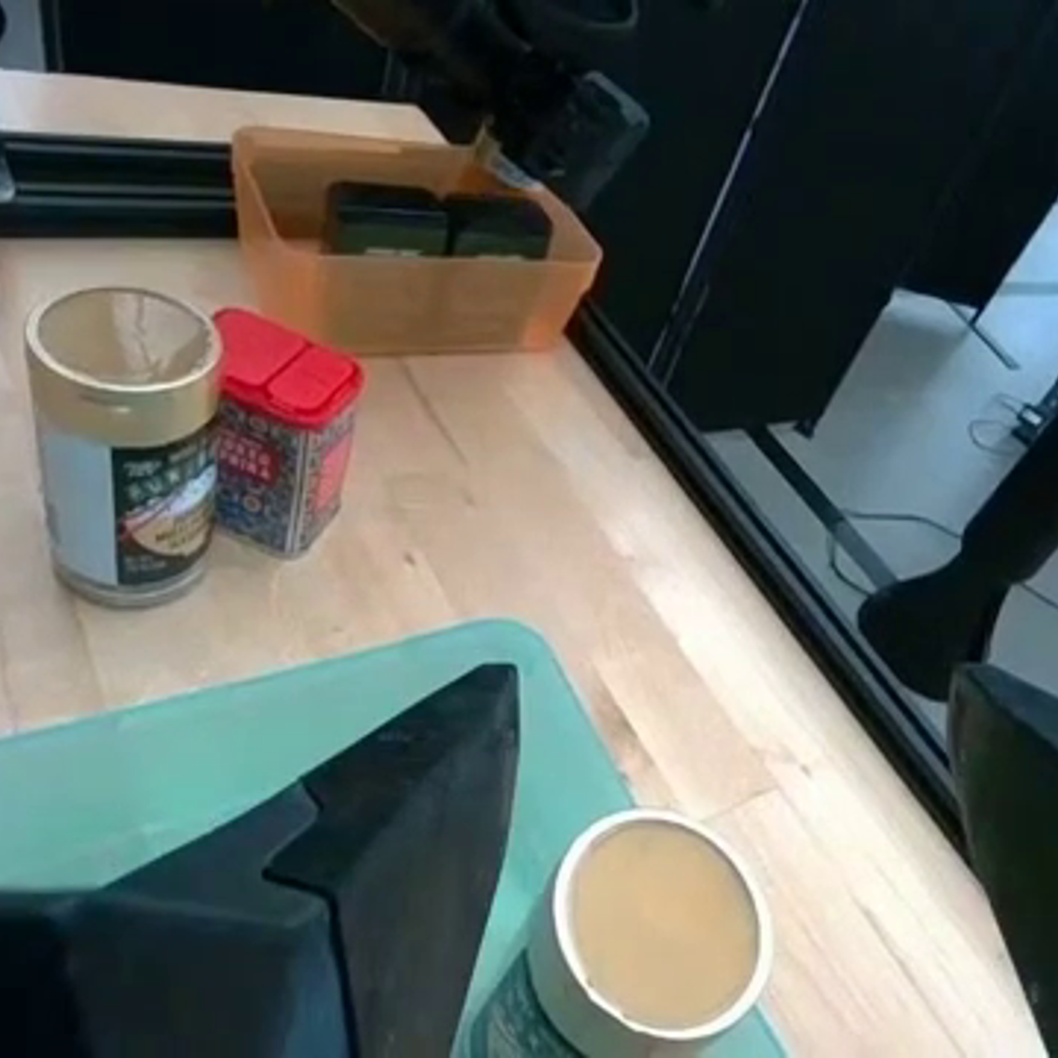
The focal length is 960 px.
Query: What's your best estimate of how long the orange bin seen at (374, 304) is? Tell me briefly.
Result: The longest measurement of the orange bin seen at (374, 304) is around 187mm.
